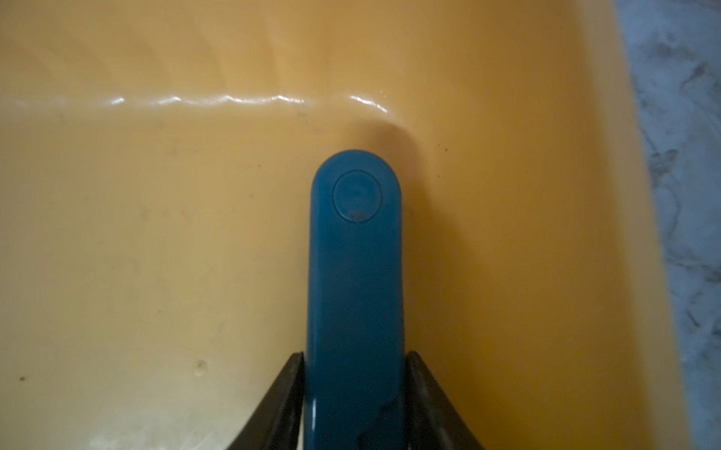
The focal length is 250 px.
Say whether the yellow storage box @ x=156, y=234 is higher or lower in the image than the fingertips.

In the image, the yellow storage box @ x=156, y=234 appears higher than the fingertips.

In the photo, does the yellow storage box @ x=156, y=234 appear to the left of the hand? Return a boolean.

True

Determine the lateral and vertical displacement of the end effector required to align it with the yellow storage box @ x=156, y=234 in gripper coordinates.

Move 0.082 m left and 0.039 m up.

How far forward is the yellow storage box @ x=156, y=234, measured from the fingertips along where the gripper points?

Around 0.026 m forward.

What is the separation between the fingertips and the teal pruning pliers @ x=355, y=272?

Close to 0.040 m.

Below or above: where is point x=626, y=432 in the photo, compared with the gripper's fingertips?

Point x=626, y=432 appears below the gripper's fingertips in the photo.

